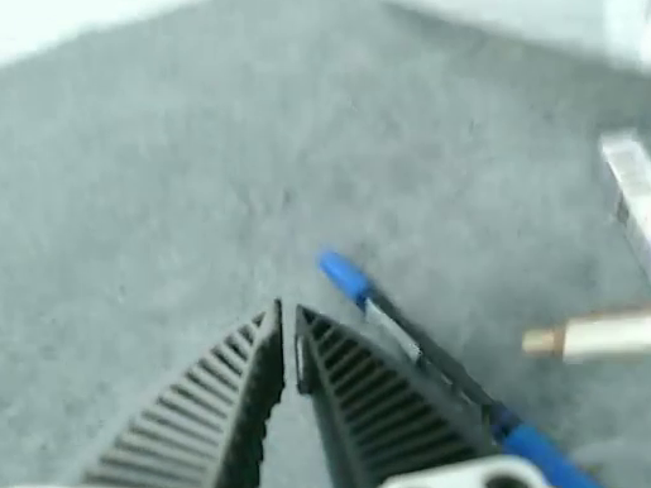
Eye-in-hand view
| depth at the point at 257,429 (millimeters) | 103 |
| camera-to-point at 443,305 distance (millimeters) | 231 |
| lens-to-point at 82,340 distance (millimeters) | 267 |
